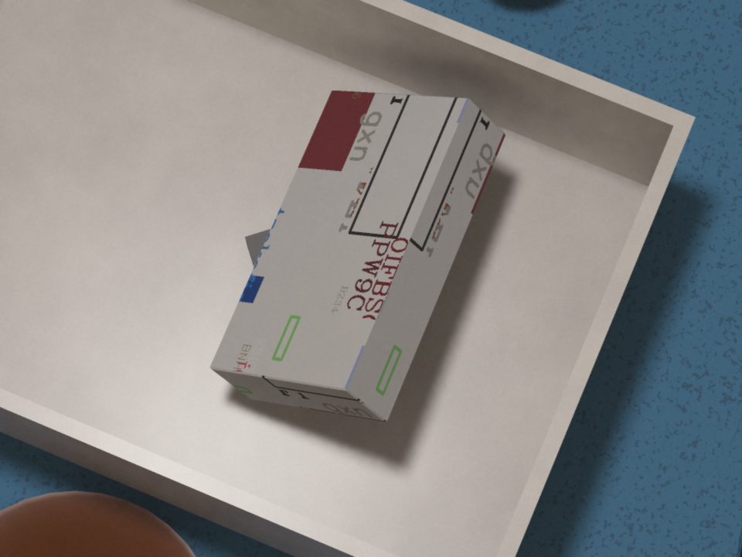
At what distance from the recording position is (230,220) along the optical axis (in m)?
1.353

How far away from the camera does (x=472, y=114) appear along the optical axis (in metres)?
1.273

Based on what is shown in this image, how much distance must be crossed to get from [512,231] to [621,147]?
79 millimetres

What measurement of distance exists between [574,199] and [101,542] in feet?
1.002

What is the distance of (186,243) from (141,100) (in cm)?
8.2

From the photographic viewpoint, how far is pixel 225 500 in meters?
1.203

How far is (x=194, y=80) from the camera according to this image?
1370mm

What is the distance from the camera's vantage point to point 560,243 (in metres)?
1.349

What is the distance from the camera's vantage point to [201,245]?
135.0 cm

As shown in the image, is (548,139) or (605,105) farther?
(548,139)

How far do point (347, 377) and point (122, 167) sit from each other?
8.28 inches

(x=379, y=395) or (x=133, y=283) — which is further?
(x=133, y=283)

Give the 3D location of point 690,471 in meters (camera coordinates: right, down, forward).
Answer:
(0.165, 0.100, 1.325)

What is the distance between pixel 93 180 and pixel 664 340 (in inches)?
12.29

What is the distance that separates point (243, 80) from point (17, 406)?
0.249 m

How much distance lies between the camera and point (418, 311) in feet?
4.118

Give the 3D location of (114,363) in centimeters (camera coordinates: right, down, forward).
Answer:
(-13.4, 4.4, 133.7)

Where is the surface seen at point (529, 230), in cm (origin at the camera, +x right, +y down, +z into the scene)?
(8.3, -2.5, 135.0)

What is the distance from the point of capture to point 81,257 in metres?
1.349

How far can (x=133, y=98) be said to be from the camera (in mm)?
1368
